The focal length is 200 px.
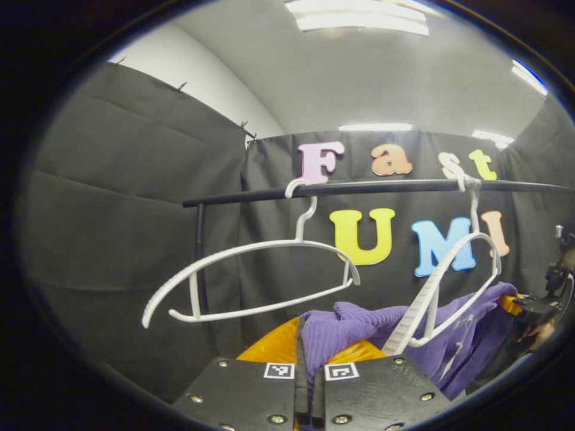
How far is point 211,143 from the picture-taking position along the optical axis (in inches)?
39.21

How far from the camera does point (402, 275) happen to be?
2.405 feet

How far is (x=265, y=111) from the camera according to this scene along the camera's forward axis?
199.0 cm

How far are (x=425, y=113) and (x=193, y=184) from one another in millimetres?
2814

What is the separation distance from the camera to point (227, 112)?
4.220ft

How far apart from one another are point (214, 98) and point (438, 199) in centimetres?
169.3

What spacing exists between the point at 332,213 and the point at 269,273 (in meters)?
0.477

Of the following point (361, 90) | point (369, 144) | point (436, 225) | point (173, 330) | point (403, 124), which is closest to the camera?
point (173, 330)

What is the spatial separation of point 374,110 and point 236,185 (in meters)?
2.219

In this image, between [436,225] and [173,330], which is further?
[436,225]

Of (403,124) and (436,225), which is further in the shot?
(403,124)

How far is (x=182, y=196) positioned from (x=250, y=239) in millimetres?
444

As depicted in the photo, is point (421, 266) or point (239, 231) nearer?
point (421, 266)

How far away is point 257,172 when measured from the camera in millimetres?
1149

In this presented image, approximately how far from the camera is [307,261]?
90.4 cm

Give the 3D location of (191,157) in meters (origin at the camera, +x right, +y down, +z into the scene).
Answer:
(-0.506, -0.344, 0.872)

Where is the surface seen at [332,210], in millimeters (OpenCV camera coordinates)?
(233, -30, 970)

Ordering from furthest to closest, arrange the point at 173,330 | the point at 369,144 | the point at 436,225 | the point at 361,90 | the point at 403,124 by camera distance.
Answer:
the point at 403,124, the point at 361,90, the point at 369,144, the point at 436,225, the point at 173,330

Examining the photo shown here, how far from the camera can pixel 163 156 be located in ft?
2.378

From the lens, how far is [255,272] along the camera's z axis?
964 millimetres

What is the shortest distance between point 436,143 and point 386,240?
0.808 meters

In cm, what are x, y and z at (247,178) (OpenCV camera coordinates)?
(-25.3, -25.8, 115.0)

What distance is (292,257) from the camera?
93.2 cm
